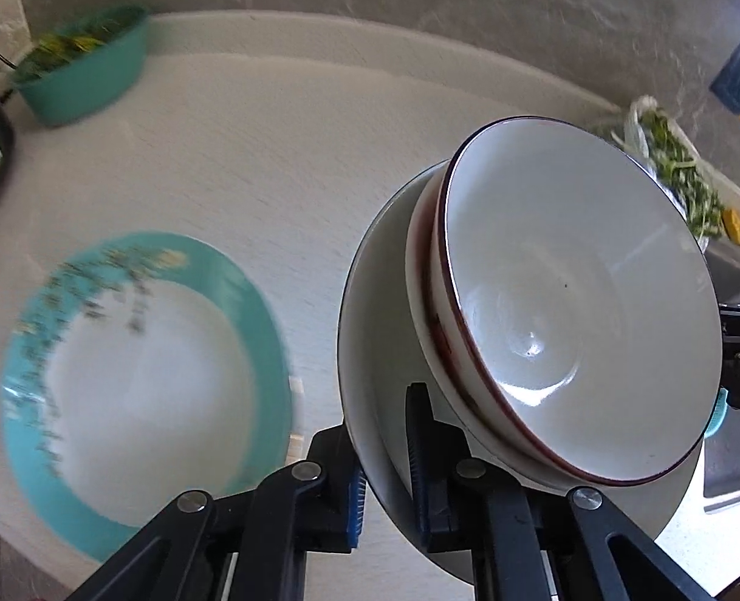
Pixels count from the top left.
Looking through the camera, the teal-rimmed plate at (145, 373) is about 21 centimetres away.
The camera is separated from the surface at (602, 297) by 12 centimetres.
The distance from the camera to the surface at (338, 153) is 32 centimetres.
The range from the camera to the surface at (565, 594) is 5 centimetres.
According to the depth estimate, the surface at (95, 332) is 20 centimetres from the camera.
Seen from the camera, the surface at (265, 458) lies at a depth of 18 centimetres.
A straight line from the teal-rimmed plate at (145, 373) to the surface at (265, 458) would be 10 centimetres long.
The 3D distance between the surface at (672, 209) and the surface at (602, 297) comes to 5 centimetres.
